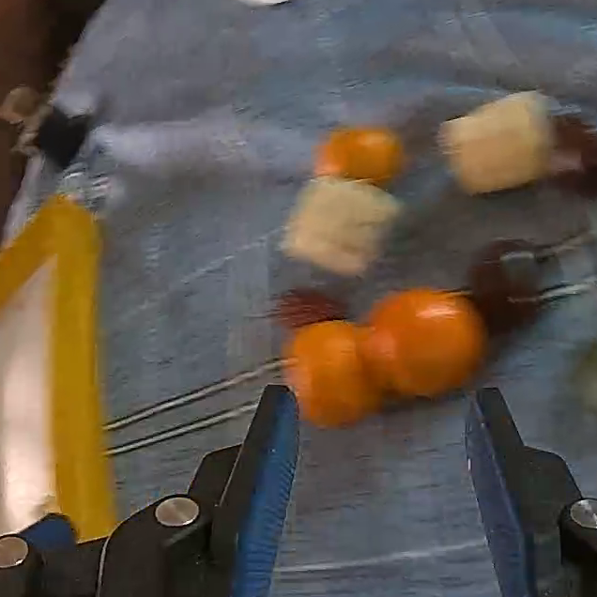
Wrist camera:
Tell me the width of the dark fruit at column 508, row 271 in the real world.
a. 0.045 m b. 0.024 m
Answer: b
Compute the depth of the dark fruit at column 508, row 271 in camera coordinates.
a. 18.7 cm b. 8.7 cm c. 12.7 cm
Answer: a
